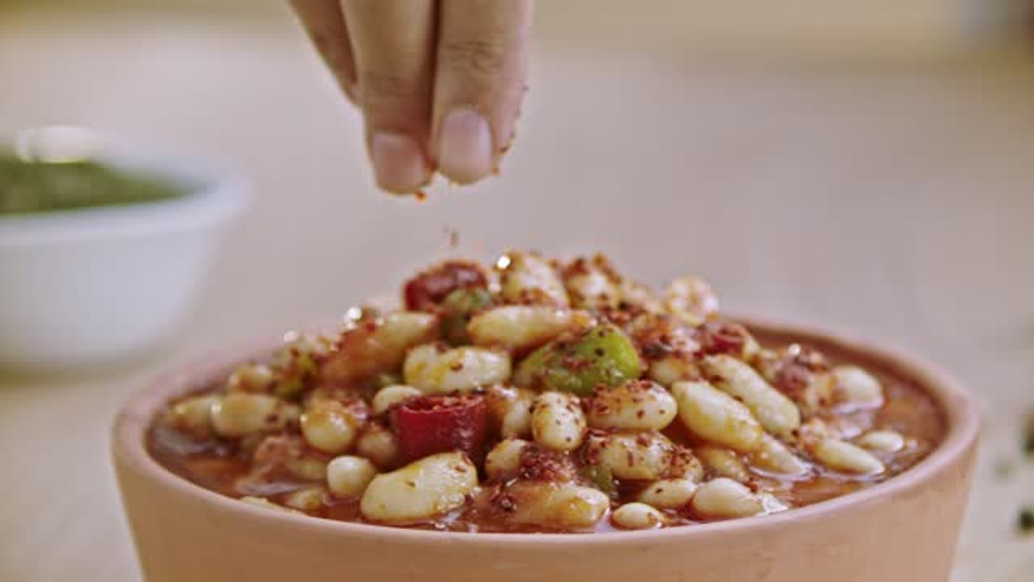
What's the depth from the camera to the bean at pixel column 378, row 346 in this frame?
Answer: ~0.428 m
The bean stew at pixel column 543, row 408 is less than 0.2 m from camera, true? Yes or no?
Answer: No
